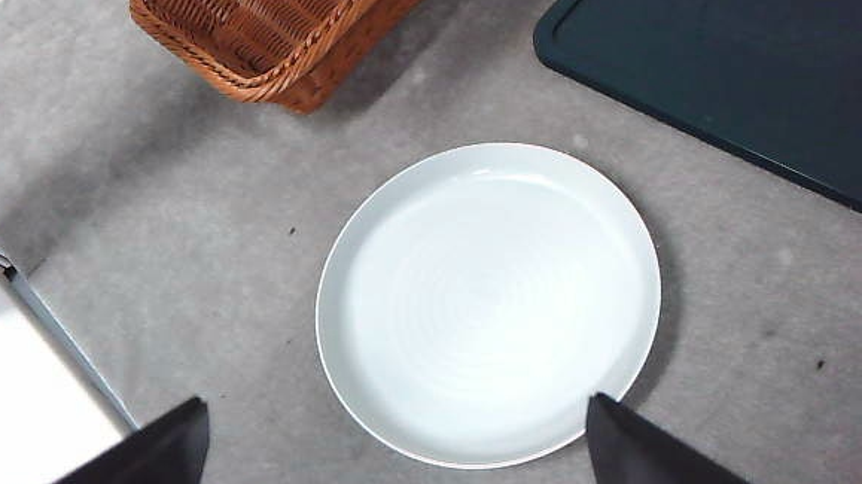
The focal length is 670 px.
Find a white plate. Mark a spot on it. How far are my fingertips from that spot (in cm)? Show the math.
Where the fingertips would meet: at (402, 416), depth ≈ 12.3 cm
White plate: at (490, 286), depth ≈ 37.1 cm
Ahead = object depth − fingertip depth = 37.1 − 12.3 = 24.8 cm
Right of the fingertips ≈ 5.1 cm
Down from the fingertips ≈ -1.2 cm
Total distance = √(ahead² + right² + down²) = √(24.8² + 5.1² + (-1.2)²) = 25.3 cm
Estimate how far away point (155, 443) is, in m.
0.10
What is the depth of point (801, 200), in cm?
33.8
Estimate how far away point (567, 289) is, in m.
0.35
